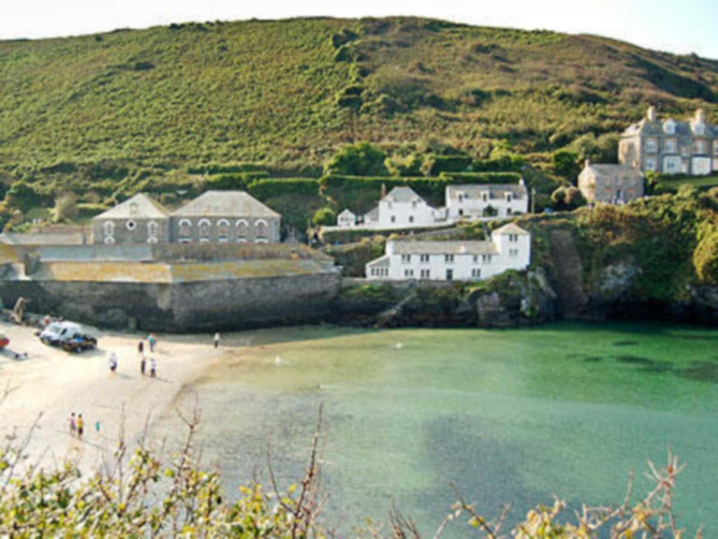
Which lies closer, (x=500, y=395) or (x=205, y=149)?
(x=500, y=395)

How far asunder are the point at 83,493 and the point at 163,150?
68.3 metres

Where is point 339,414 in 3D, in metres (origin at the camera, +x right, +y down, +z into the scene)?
(-0.60, 4.43, 23.78)

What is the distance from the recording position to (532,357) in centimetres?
3325

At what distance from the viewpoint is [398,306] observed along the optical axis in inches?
1679

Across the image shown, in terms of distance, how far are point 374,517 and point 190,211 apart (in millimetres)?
37179

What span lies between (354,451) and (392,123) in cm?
5909

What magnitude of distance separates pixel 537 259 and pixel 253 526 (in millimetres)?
42187

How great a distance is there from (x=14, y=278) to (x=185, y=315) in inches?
360

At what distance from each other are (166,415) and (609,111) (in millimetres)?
65850

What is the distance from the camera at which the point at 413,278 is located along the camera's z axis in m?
44.3

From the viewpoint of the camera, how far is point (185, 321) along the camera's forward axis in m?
37.7

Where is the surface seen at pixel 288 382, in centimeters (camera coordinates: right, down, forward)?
(-250, 403, 2752)

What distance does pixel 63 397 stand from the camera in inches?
967

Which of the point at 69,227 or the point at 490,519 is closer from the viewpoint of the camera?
the point at 490,519

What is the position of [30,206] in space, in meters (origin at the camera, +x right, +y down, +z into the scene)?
(-26.49, -5.05, 62.56)

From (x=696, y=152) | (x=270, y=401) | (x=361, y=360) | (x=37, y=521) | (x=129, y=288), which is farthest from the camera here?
(x=696, y=152)

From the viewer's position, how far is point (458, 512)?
661cm

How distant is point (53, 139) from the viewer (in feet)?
252

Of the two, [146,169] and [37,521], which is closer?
[37,521]

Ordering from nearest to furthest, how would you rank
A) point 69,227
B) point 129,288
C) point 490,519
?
point 490,519, point 129,288, point 69,227

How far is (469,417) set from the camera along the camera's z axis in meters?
23.8

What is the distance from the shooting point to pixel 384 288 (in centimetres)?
4353
